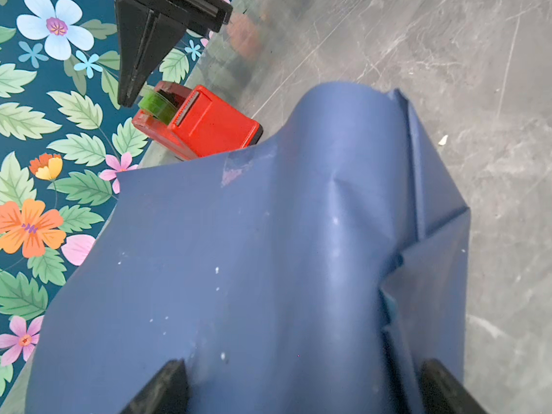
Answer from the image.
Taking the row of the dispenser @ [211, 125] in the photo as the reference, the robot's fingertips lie below it.
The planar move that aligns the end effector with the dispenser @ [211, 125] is 0.076 metres to the left and 0.011 metres up.
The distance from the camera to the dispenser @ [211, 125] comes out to 0.278 metres.
